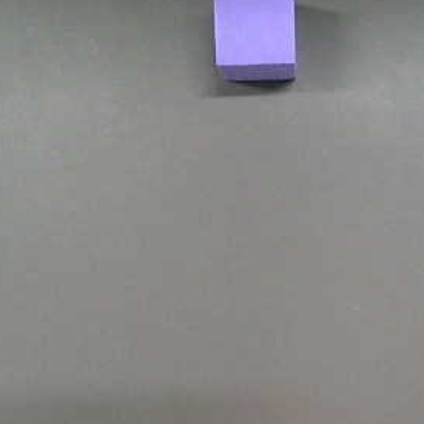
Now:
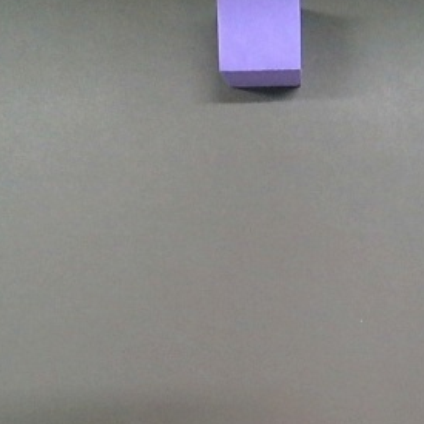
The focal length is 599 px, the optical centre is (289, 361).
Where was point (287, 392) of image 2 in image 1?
[284, 378]
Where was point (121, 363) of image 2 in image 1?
[122, 350]
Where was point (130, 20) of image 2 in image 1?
[129, 16]
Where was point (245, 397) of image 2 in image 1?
[244, 382]
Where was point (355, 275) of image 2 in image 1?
[349, 263]
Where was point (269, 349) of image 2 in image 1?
[266, 336]
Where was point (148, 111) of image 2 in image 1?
[147, 105]
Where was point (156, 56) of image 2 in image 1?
[154, 51]
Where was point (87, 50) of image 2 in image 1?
[87, 45]
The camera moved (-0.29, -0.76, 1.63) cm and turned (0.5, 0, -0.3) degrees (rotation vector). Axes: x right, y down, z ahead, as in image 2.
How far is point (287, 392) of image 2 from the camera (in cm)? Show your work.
Same point in image 1: (284, 378)
Lens distortion: small
With the camera's turn undone = (284, 378) rotated by (-0.5, 0, 0.3) degrees = (284, 383)
Disparity in y = 383 - 392 = -9 px, too small to triangulate
Depth: about 56.7 cm
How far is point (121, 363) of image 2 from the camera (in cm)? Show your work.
Same point in image 1: (122, 350)
Lens distortion: small
With the camera's turn undone = (122, 350) rotated by (-0.5, 0, 0.3) degrees = (122, 354)
Disparity in y = 354 - 363 = -9 px, too small to triangulate
Depth: about 56.5 cm
